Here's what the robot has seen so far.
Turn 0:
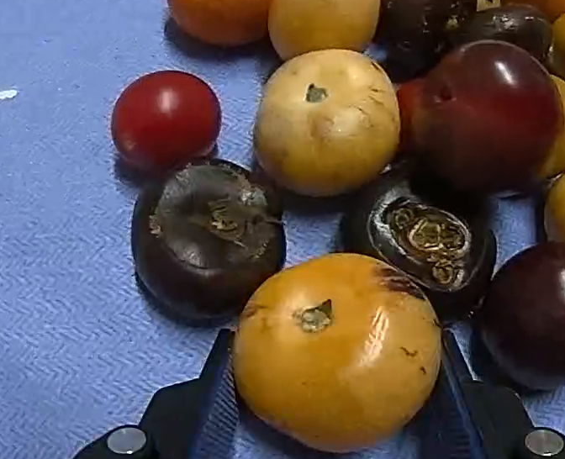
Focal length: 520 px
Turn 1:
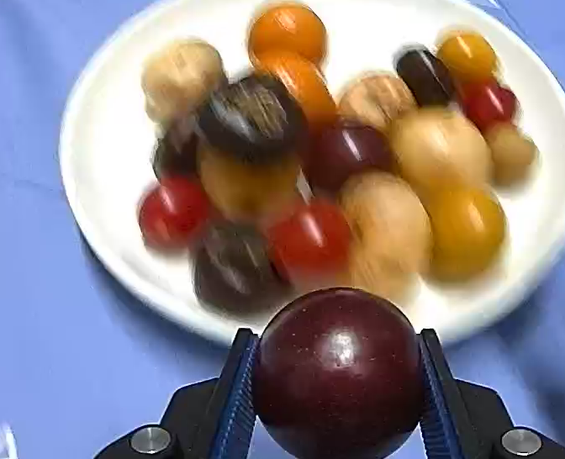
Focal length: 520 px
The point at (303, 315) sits 10 centimeters from the camera.
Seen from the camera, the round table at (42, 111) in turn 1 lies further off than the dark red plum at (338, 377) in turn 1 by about 20 centimeters.
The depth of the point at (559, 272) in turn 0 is 11 centimeters.
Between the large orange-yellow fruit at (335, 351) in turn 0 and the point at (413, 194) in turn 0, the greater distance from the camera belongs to the point at (413, 194) in turn 0.
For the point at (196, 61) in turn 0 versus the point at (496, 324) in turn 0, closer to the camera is the point at (496, 324) in turn 0.
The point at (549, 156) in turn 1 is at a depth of 23 centimeters.
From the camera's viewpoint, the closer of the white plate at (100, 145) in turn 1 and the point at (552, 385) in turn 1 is the point at (552, 385) in turn 1.
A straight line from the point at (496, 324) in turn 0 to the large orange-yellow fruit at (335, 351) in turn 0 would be 5 centimeters long.
